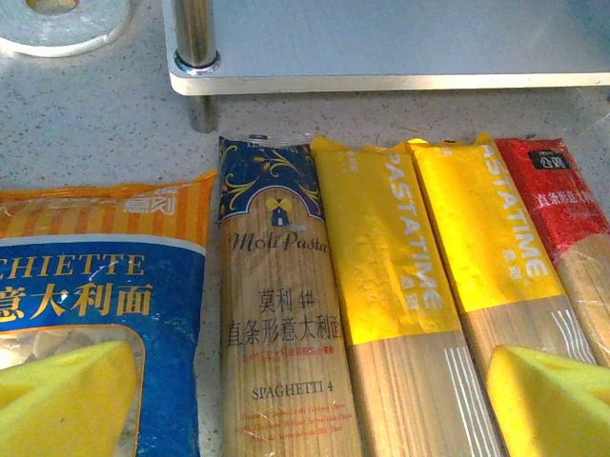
[request] Is it the case that the spot at pixel column 36, row 410 is closer to the camera than the spot at pixel column 191, row 95?
[reply] Yes
[request] Find a dark blue pack and give the pixel.
[reply] column 277, row 315
[request] From this vantage point, how far off is the spot at pixel column 332, row 59?
[reply] 27.5 centimetres
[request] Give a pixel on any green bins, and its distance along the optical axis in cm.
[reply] Not in the image
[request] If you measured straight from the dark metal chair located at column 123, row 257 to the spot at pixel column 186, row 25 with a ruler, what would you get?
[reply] Dark metal chair not visible
